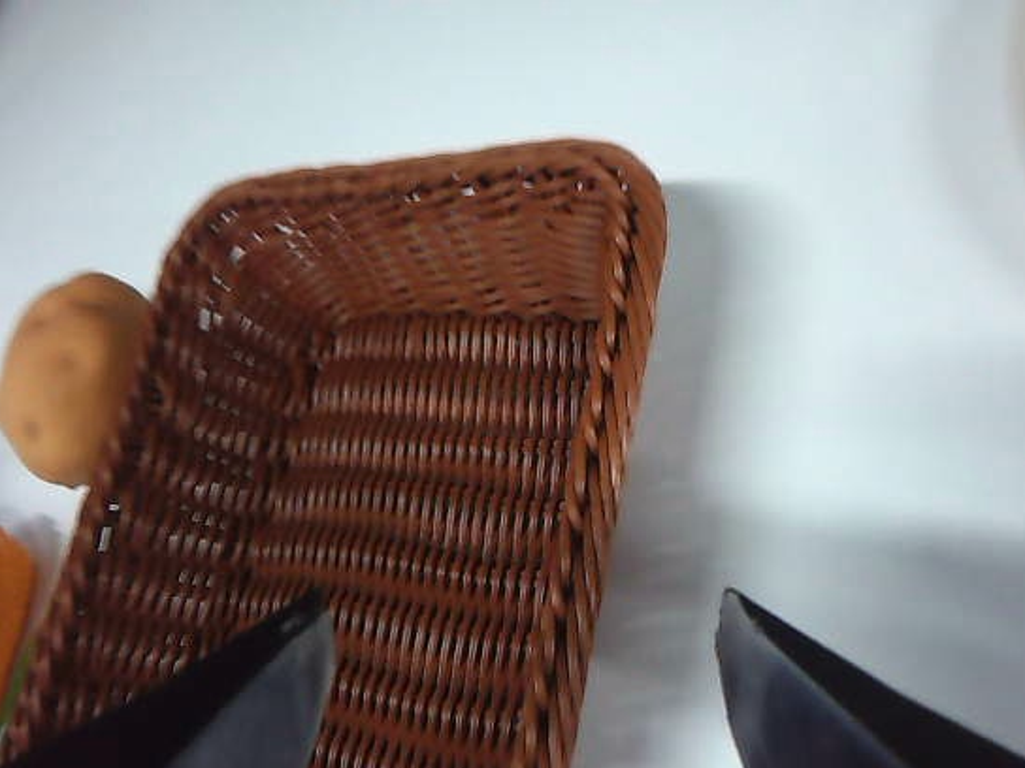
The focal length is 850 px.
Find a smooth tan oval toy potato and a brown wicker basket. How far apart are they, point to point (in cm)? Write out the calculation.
Smooth tan oval toy potato: at (72, 349), depth ≈ 35.1 cm
Brown wicker basket: at (379, 415), depth ≈ 32.1 cm
Gap across the image ≈ 13.4 cm
Depth gap = 35.1 - 32.1 = 3.0 cm
Straight-line distance = √(gap across the image² + depth gap²) = √(13.4² + 3.0²) = 13.7 cm
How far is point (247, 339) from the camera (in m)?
0.33
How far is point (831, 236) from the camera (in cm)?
27.6
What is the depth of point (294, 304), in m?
0.34
